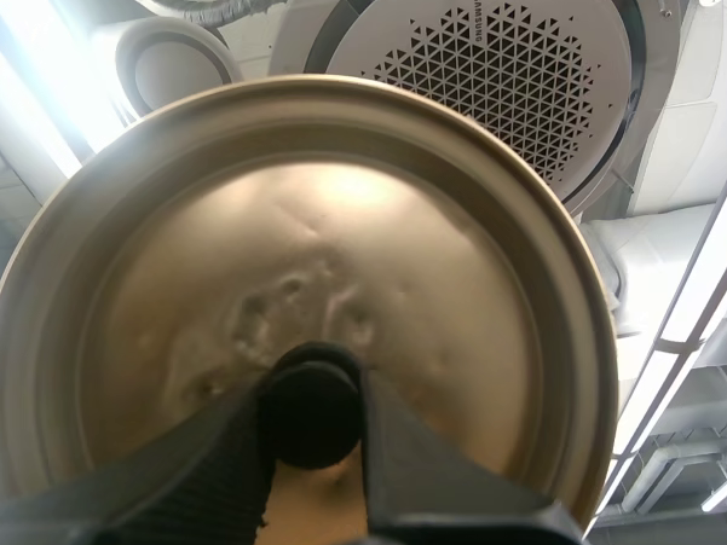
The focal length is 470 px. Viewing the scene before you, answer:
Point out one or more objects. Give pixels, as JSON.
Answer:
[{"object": "lid", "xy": [335, 249]}]

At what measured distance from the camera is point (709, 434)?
3.794 metres

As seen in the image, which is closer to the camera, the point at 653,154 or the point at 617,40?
the point at 617,40

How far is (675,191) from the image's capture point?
2043mm

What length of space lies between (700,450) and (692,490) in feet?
3.360

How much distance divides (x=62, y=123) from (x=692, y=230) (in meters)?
2.411

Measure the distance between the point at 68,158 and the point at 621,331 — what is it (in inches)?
89.28

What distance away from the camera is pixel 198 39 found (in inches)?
43.52

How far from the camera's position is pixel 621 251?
2010 mm

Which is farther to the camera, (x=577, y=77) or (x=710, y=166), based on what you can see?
(x=710, y=166)

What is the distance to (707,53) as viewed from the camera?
1545 millimetres

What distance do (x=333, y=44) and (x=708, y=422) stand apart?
420.5 cm

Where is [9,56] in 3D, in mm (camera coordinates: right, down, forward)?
(-850, -520, 1123)

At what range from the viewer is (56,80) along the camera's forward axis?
48.37 inches

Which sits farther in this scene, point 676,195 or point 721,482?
point 721,482

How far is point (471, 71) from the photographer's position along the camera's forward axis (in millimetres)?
1026

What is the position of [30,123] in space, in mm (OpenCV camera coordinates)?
(-908, -407, 1276)

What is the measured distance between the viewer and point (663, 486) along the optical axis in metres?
4.327
